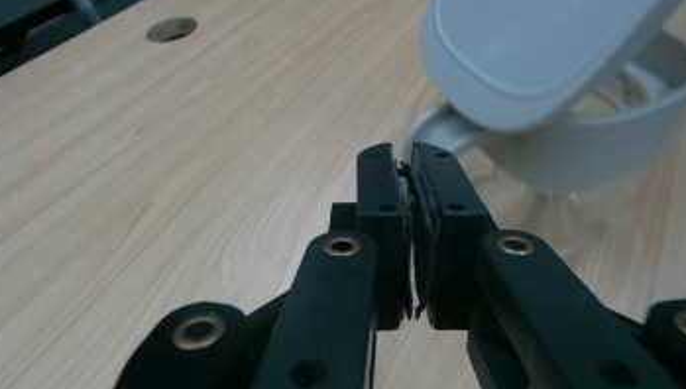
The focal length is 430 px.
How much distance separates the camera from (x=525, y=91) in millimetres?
119

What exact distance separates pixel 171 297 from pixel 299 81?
0.194 m

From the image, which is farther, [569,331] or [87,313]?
[87,313]

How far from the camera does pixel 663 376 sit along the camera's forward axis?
46 mm

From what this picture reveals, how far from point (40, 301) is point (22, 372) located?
0.038m

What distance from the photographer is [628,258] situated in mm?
212

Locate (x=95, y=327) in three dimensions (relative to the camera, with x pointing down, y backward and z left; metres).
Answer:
(0.067, -0.224, 0.124)

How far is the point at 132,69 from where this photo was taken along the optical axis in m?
0.385

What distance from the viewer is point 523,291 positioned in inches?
2.43

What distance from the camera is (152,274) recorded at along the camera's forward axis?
0.241 metres

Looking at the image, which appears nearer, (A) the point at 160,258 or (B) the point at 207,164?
(A) the point at 160,258

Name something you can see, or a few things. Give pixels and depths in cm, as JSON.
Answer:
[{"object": "grey collar", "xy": [594, 144], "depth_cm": 13.9}]

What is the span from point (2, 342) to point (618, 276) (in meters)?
0.310

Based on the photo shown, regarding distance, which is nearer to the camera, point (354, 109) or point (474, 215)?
point (474, 215)

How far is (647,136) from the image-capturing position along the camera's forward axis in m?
0.142

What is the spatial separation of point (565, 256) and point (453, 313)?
162 mm

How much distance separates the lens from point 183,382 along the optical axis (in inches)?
2.09

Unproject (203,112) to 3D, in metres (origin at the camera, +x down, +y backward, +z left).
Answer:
(-0.062, -0.333, 0.106)
